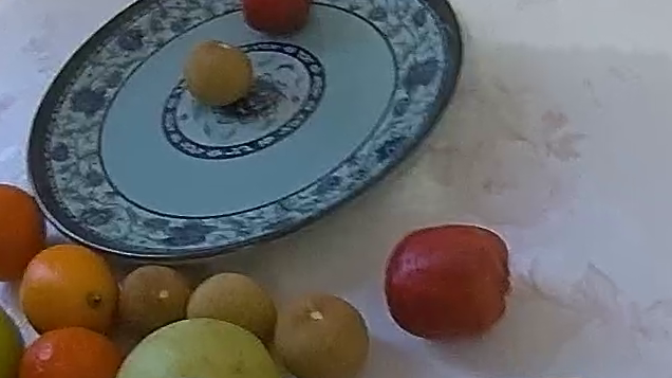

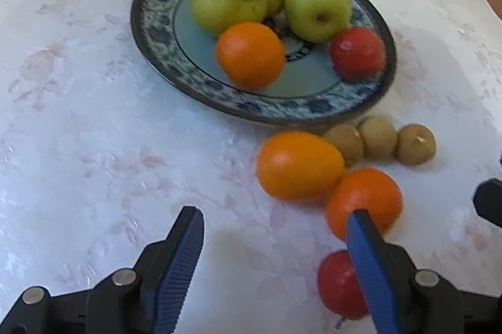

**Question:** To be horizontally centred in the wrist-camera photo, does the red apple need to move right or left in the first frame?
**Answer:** Left

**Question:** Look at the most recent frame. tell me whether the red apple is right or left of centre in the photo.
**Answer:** Right

